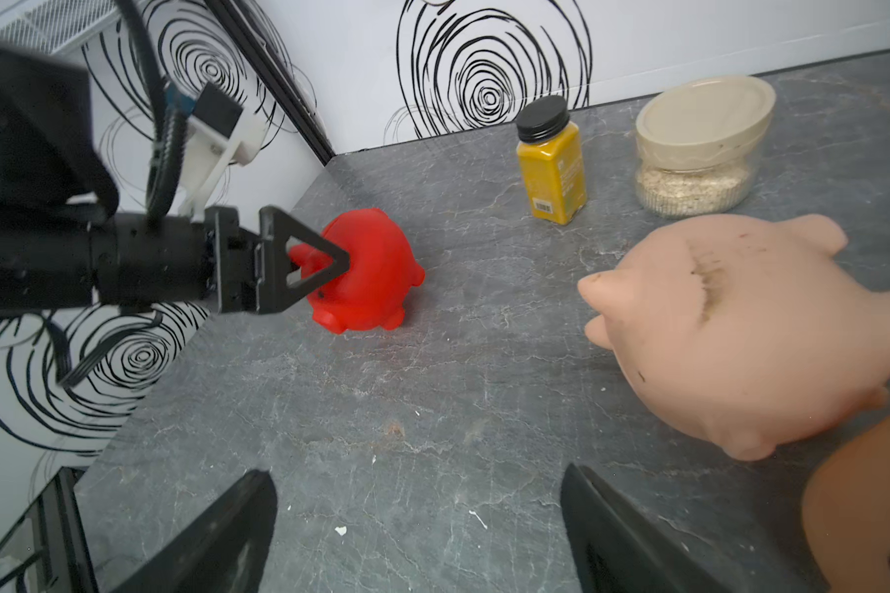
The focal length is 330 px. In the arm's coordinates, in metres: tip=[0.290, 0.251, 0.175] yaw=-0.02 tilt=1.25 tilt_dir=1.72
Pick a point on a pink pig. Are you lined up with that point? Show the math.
Pink pig: at (733, 328)
Where the gripper would land if it went straight down: (541, 561)
Error right in the image ≈ 0.116 m
Error up in the image ≈ 0.060 m
Image right, in the arm's axes = (cos(yaw), sin(yaw)) = (cos(-0.02), sin(-0.02)) = (1.000, -0.020)
Image up, in the arm's axes = (-sin(yaw), cos(yaw)) = (0.020, 1.000)
Move = error right * image right + error up * image up = 0.116 * (1.000, -0.020) + 0.060 * (0.020, 1.000) = (0.117, 0.058) m
Goal = tip + move = (0.290, 0.251) + (0.117, 0.058) = (0.407, 0.309) m
Length of the move = sqrt(0.117^2 + 0.058^2) = 0.131 m
Lined up (within 0.02 m)? 0.131 >= 0.02, so no
